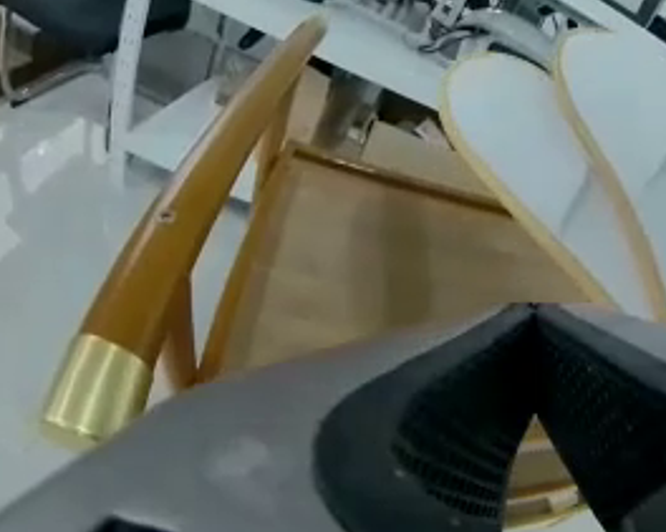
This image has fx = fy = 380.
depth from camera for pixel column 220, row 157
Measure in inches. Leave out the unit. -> 7.9
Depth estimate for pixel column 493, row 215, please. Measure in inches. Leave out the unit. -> 17.8
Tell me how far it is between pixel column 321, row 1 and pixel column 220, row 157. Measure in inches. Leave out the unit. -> 42.0
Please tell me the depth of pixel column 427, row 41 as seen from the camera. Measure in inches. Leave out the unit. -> 39.0
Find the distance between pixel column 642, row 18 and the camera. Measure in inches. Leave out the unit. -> 26.8
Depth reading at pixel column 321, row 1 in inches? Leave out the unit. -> 39.7
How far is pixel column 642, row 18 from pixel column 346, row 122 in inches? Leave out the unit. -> 38.4
